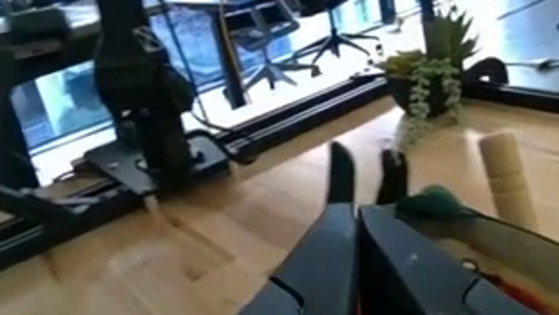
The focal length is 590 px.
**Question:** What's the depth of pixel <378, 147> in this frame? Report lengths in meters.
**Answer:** 0.694

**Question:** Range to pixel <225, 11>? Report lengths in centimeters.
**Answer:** 267.8

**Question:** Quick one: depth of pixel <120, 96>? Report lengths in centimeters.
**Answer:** 65.3

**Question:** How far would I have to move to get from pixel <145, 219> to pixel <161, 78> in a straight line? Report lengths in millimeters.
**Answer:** 156

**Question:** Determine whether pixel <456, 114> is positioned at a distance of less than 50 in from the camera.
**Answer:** yes

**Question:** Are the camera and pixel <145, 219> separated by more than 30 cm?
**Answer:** yes

